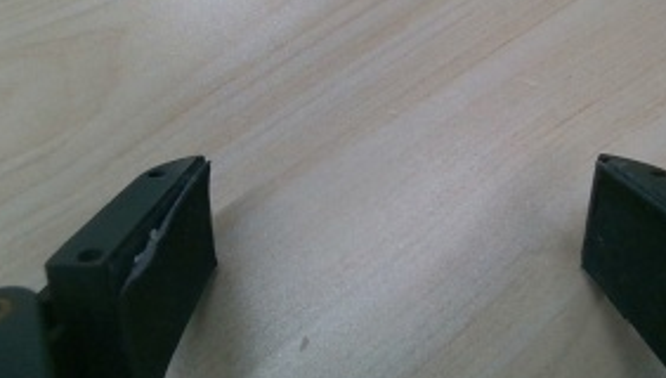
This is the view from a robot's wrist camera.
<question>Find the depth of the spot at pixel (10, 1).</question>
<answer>Maybe 5.5 inches.</answer>
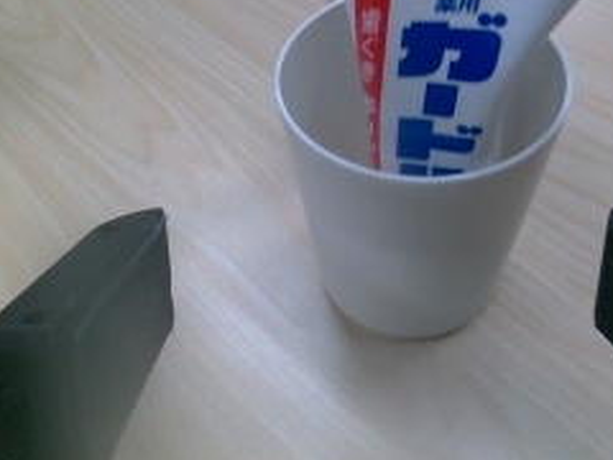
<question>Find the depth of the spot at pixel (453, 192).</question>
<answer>Maybe 4.8 inches.</answer>
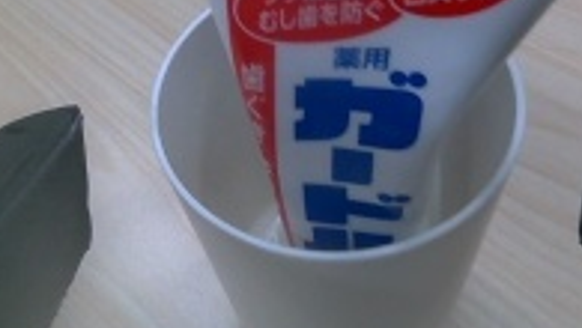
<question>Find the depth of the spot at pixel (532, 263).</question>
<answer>Maybe 8.4 inches.</answer>
